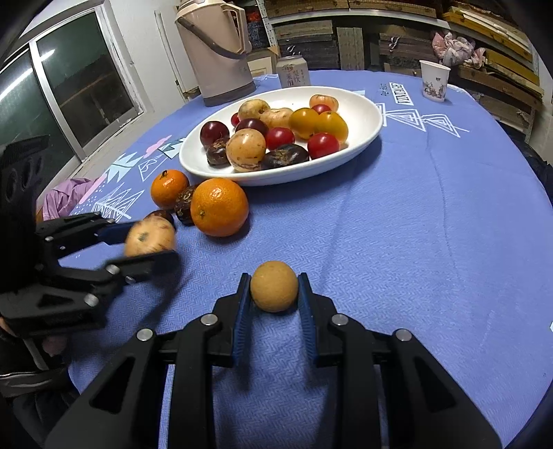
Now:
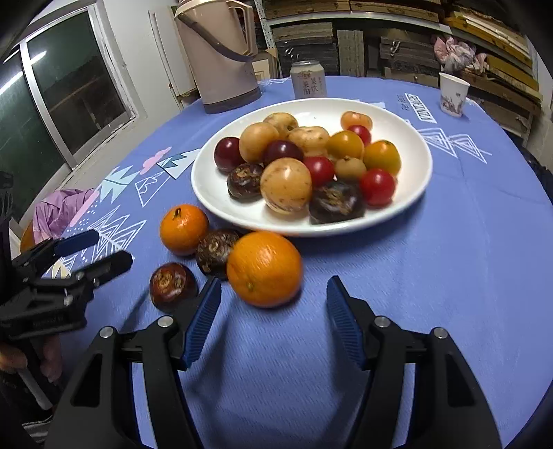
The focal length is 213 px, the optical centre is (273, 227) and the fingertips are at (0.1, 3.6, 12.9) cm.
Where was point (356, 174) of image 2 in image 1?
[307, 138]
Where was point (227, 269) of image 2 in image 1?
[190, 206]
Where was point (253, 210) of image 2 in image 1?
[223, 171]
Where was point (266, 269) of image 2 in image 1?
[212, 198]
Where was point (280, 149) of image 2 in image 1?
[247, 125]
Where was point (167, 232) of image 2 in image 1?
[155, 189]
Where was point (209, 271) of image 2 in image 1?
[182, 214]
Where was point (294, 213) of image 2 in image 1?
[250, 169]
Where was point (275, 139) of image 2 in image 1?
[246, 118]
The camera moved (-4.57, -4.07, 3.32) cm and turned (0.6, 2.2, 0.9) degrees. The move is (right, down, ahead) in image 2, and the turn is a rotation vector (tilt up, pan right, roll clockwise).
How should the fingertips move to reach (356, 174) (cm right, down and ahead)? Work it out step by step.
Match in image 1: (307, 138)
Lens distortion: too large to triangulate
Depth by eye ≈ 16.1 cm
Right of the camera ≈ 6.9 cm
Down from the camera ≈ -4.4 cm
From the fingertips = (right, down, depth) - fingertips = (6.9, -4.4, 16.1) - (0.1, 3.6, 12.9) = (6.8, -8.0, 3.2) cm
Between the fingers? no
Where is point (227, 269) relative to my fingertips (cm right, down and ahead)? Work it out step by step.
Match in image 1: (190, 206)
Lens distortion: small
Without the rotation = (190, 206) rotated by (-0.6, -2.2, -0.9) degrees = (180, 209)
Shift in y = 209 - 269 = -60 px
Pixels from centre = 209 - 227 = -18 px
Depth = (focal length * move down - pixels from centre * move ahead) / shift = (213 * (-4.07) - (-18) * 3.32) / (-60) = (-866.91 - (-59.76)) / (-60) = -807.15 / (-60) = 13.5 cm
Right of the camera = (x - centre x) * depth / focal length = (227 - 273) * 13.5 / 213 = -2.9 cm
Down from the camera = (y - centre y) * depth / focal length = (269 - 227) * 13.5 / 213 = 2.7 cm
From the fingertips = (right, down, depth) - fingertips = (-2.9, 2.7, 13.5) - (0.1, 3.6, 12.9) = (-3.0, -0.9, 0.6) cm
Between the fingers? maybe
